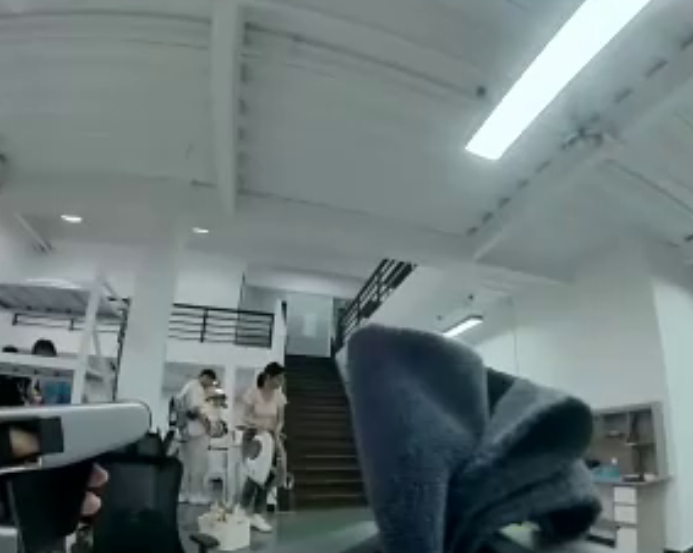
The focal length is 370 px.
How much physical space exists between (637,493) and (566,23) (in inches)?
113.18

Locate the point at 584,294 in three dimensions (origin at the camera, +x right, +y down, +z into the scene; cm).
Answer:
(235.3, 12.0, 319.1)

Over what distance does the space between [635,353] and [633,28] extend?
2.48 meters

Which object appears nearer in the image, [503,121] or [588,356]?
[503,121]

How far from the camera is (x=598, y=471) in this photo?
7.938 ft

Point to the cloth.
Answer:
(432, 510)

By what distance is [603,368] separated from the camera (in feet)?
9.00

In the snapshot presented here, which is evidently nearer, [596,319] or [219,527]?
[219,527]

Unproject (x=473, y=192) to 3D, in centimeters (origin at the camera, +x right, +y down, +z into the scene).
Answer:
(93.2, -66.0, 267.1)

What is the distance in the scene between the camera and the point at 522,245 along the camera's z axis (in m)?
3.24

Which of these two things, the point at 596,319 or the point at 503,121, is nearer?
the point at 503,121

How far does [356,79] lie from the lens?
6.382 feet

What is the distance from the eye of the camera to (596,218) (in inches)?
106.41

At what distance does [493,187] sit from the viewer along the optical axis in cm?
258.3

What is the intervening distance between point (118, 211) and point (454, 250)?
273.7 centimetres

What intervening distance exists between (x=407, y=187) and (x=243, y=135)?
3.861ft

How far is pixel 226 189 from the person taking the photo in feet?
8.35

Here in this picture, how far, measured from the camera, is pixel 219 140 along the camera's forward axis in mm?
2126
